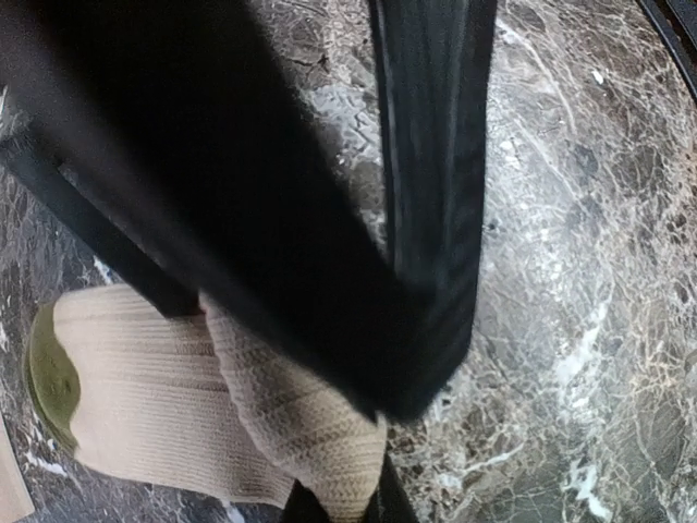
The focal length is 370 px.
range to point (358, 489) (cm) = 7
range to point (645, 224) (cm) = 9
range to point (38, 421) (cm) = 13
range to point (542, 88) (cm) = 10
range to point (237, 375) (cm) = 7
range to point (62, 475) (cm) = 13
